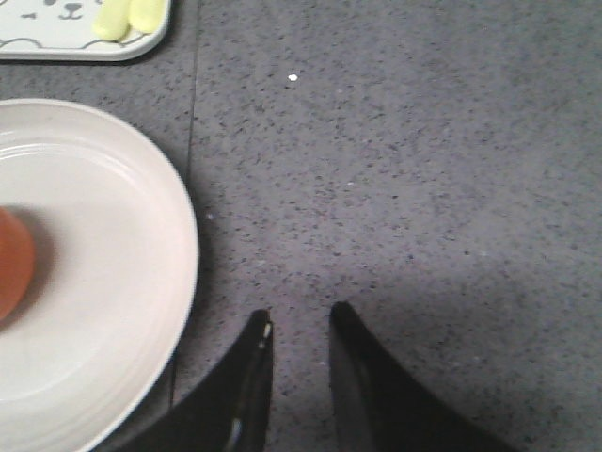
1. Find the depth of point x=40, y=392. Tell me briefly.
It's about 0.23m away.
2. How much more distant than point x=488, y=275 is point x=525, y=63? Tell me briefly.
Around 0.06m deeper.
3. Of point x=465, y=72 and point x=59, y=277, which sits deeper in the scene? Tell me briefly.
That would be point x=465, y=72.
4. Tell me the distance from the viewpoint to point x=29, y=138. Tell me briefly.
Around 0.28m.
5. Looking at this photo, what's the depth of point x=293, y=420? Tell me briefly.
The depth is 0.22m.
